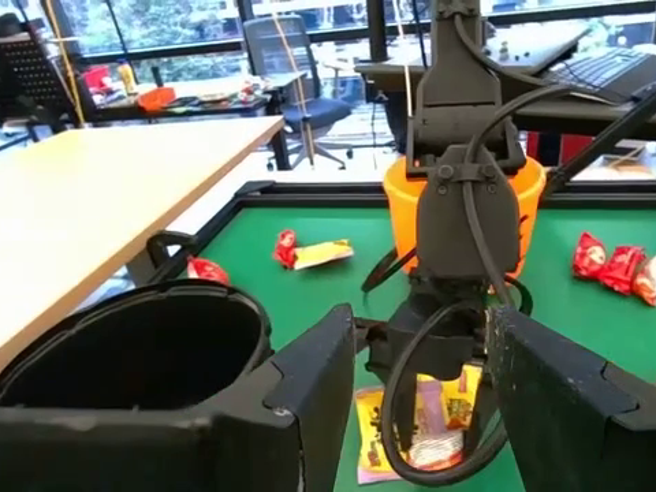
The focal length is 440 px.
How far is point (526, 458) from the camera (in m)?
0.081
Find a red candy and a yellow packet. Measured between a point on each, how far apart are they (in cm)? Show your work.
Red candy: pixel (618, 271), depth ≈ 49.4 cm
Yellow packet: pixel (327, 252), depth ≈ 59.6 cm
Offset in the image plane ≈ 33.7 cm
Depth offset = 59.6 − 49.4 = 10.2 cm
Distance = √(offset in the image plane² + depth offset²) = √(33.7² + 10.2²) = 35.2 cm
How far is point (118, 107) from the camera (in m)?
2.048
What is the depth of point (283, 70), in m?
3.058
